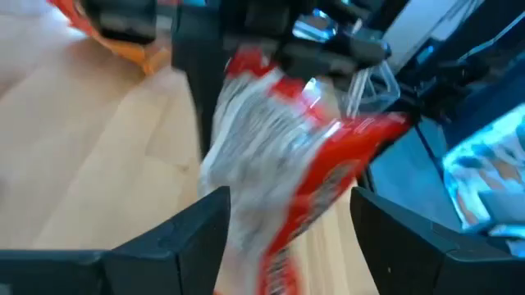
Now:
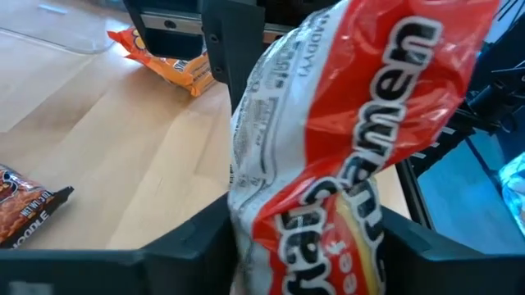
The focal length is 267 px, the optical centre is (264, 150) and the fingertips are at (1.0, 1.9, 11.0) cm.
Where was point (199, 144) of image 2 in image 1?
[152, 124]
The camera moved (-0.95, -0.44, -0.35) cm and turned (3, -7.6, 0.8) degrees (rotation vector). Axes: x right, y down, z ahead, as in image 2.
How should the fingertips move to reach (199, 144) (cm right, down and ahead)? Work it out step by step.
Match in image 1: (152, 124)
Lens distortion: small
With the camera's turn undone = (152, 124) rotated by (-3, 7.6, -0.8) degrees = (192, 140)
Shift in x = 192 - 199 = -7 px, too small to triangulate
Depth by eye ≈ 33.1 cm
Right of the camera = (x - centre x) · depth / focal length = (199 - 264) · 33.1 / 267 = -8.1 cm
Down from the camera = (y - centre y) · depth / focal length = (144 - 150) · 33.1 / 267 = -0.7 cm
Offset = (right, down, depth) - fingertips = (-8.1, -0.7, 33.1) - (1.0, 1.9, 11.0) = (-9.1, -2.6, 22.1) cm
Between the fingers? no
